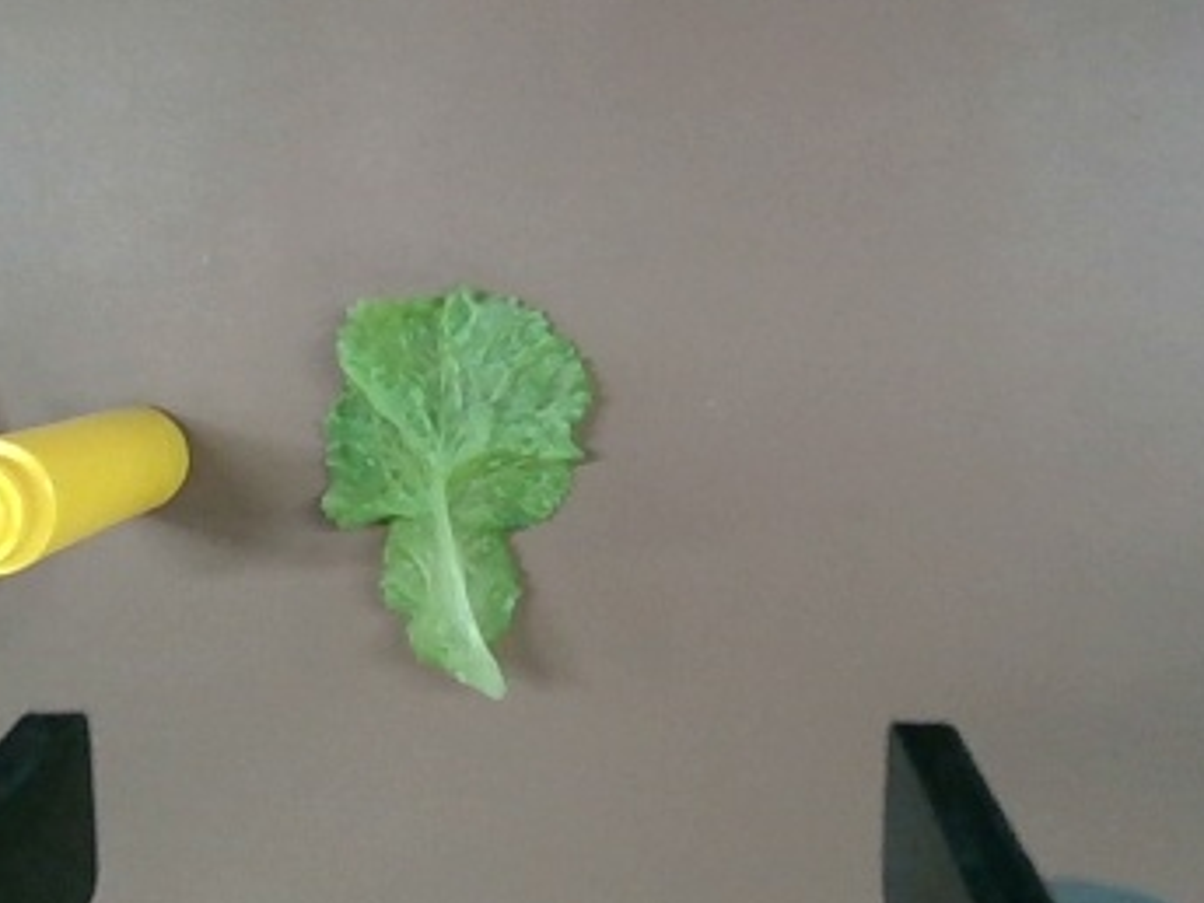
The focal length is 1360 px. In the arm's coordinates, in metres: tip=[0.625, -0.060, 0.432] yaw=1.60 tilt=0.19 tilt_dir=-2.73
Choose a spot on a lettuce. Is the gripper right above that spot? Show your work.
Lettuce: pixel (456, 467)
Where the gripper would land: (629, 456)
Error right in the picture: about -0.073 m
Error up in the picture: about -0.003 m
Picture right, in the arm's axes = (cos(yaw), sin(yaw)) = (cos(1.60), sin(1.60)) = (-0.029, 1.000)
Picture up, in the arm's axes = (-sin(yaw), cos(yaw)) = (-1.000, -0.029)
Move = error right * picture right + error up * picture up = -0.073 * (-0.029, 1.000) + (-0.003) * (-1.000, -0.029) = (0.005, -0.073) m
New position = tip + move = (0.625, -0.060) + (0.005, -0.073) = (0.630, -0.133) m
Distance to move = sqrt(0.005^2 + (-0.073)^2) = 0.073 m
Lined up (within 0.02 m)? 0.073 >= 0.02, so no
